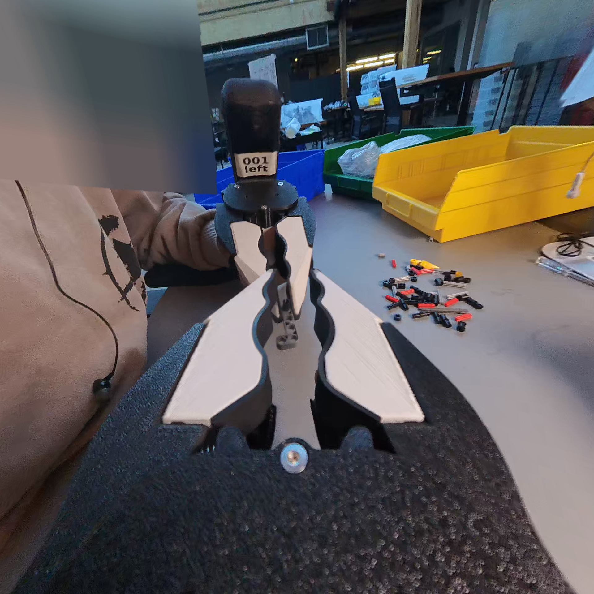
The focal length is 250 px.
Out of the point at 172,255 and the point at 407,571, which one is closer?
the point at 407,571

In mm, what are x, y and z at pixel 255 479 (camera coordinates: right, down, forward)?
(-8, 35, 48)

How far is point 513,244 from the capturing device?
341 mm

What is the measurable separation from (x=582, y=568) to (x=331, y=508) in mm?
169

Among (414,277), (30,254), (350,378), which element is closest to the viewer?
(350,378)

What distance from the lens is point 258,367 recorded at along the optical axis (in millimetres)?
76

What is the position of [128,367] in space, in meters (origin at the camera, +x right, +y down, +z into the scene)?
(-0.168, 0.070, 0.249)

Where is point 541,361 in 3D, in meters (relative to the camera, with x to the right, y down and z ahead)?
(0.197, 0.052, 0.200)

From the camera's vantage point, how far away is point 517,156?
0.495 m

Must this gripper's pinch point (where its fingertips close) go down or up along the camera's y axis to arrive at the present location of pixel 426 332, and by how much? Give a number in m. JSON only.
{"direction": "down", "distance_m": 0.049}

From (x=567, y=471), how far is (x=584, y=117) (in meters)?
5.514

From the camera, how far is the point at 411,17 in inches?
154.66

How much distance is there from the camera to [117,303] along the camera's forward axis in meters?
0.258

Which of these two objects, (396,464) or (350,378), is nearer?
(396,464)

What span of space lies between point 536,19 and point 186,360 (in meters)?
6.277

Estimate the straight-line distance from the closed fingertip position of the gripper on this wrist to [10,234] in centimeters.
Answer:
21.5

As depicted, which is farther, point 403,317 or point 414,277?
point 414,277

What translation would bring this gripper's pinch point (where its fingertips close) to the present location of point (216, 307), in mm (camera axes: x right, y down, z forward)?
(-106, 28, 175)

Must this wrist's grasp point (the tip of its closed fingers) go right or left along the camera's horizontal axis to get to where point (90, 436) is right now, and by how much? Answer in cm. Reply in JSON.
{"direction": "left", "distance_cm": 17.2}

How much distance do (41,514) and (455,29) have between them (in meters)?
7.803

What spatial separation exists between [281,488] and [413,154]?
1.894 ft

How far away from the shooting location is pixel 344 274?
1.141ft

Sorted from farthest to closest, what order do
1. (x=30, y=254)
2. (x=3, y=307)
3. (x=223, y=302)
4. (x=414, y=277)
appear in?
1. (x=223, y=302)
2. (x=414, y=277)
3. (x=30, y=254)
4. (x=3, y=307)

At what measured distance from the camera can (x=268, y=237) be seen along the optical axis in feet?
0.809

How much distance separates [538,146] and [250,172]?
0.558 metres

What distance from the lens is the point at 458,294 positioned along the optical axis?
0.271m

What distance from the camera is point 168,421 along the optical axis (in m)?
0.062
